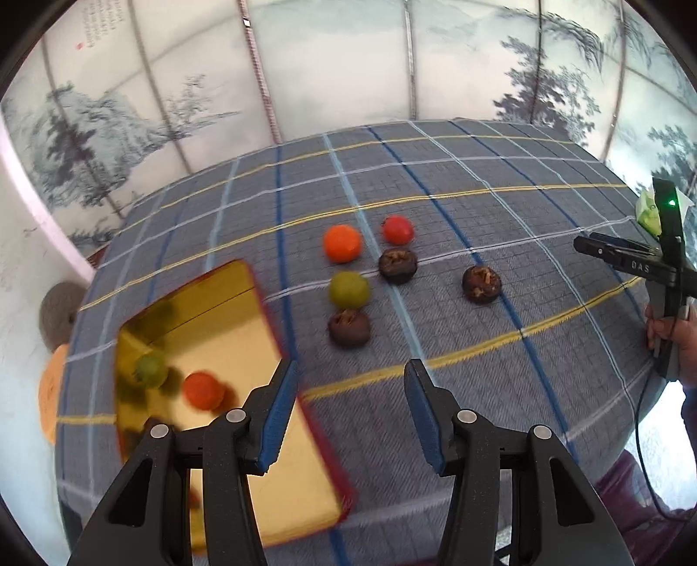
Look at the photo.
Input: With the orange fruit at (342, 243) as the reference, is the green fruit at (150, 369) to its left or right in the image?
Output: left
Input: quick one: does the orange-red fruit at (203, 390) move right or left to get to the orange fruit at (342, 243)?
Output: right
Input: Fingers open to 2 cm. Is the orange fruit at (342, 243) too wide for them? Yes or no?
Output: yes
